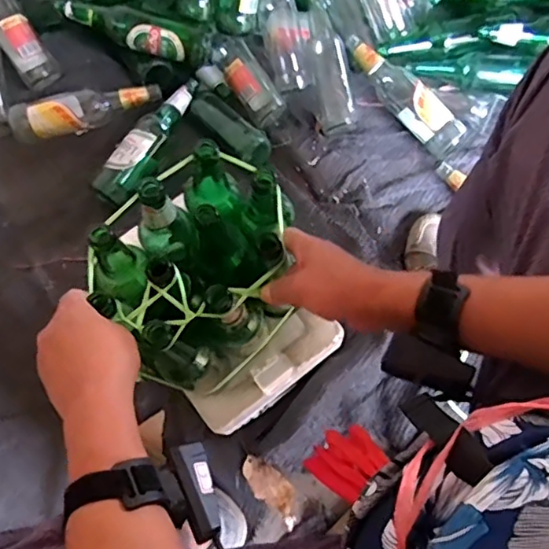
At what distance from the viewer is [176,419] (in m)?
0.868

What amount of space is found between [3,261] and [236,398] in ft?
1.584

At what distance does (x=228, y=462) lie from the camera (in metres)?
0.845

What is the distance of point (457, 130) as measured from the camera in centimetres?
97.1

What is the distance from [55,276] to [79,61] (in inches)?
16.55

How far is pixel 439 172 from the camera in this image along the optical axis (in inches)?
38.53

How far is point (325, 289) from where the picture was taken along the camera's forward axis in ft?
1.633

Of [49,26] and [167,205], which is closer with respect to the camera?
[167,205]

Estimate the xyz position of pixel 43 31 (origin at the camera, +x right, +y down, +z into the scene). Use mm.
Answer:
(-431, -455, 1060)

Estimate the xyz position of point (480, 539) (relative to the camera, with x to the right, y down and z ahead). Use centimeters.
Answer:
(10.3, 13.2, 28.3)

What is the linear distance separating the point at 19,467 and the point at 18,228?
393 millimetres

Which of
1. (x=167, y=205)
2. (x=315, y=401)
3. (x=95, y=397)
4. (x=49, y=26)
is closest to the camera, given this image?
(x=95, y=397)

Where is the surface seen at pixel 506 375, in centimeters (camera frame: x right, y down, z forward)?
(19.0, 8.3, 46.5)

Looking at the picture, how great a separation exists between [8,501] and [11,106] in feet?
2.146

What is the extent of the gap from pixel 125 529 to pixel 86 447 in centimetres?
6.6

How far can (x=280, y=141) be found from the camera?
41.28 inches

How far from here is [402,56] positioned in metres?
1.022

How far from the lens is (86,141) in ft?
3.306

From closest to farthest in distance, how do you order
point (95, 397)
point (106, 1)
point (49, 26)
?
point (95, 397) → point (106, 1) → point (49, 26)

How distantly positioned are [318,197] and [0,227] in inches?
21.65

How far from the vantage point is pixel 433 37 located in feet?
3.326

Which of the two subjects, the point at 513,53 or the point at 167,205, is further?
the point at 513,53
